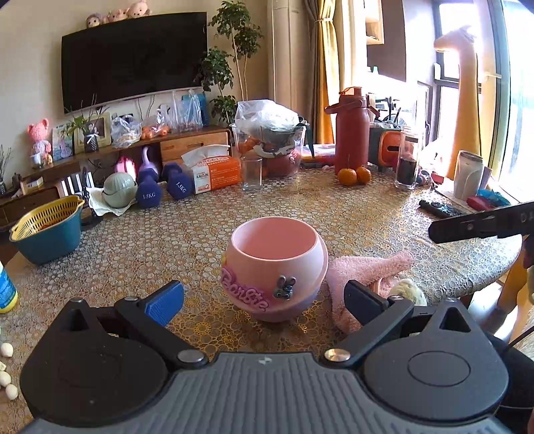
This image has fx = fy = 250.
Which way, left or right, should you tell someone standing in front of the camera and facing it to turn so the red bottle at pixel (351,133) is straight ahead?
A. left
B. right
A. left
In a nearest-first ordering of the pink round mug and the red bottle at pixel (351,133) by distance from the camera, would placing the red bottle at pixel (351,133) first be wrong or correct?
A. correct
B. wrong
B. wrong
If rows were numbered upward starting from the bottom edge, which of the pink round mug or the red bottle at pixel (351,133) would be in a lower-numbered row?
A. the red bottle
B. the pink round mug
B. the pink round mug
